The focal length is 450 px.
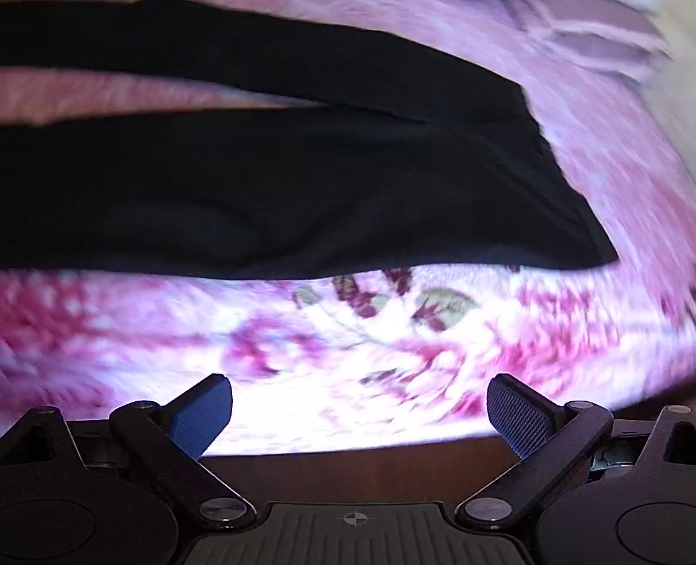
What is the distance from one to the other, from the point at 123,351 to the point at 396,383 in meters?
0.278

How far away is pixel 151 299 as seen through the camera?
37.2 centimetres

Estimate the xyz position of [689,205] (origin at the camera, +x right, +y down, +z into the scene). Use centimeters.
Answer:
(82.6, -18.4, 86.1)

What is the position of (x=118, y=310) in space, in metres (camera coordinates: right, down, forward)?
(-0.199, 0.025, 0.356)

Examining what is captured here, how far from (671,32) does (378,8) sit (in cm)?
82.1

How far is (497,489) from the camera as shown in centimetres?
6.4

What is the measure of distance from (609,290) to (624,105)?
72.4 centimetres

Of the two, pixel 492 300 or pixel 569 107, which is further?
pixel 569 107

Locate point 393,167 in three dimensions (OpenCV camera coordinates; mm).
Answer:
(56, -143, 549)

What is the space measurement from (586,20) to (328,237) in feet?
3.011

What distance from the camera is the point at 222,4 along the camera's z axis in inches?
24.87

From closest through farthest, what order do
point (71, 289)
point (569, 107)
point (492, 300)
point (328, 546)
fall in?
point (328, 546) → point (71, 289) → point (492, 300) → point (569, 107)

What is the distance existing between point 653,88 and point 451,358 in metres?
1.011

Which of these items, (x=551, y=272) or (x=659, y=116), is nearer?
(x=551, y=272)

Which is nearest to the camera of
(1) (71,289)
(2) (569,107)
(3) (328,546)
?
(3) (328,546)

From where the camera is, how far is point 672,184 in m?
0.875

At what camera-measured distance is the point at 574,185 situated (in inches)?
27.10

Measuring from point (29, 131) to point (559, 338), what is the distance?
2.251 feet

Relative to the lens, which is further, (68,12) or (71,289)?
(68,12)

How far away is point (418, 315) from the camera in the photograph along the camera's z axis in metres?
0.463

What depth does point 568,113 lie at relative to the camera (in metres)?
0.830

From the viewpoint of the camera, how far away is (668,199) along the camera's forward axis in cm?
83.1

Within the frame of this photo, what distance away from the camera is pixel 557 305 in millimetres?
537
